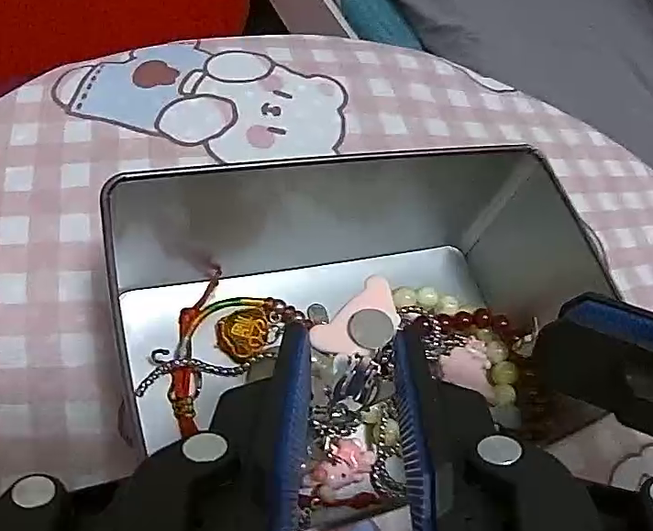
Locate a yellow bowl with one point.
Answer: I can't tell, because I don't see any yellow bowl.
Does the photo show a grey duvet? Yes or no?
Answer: yes
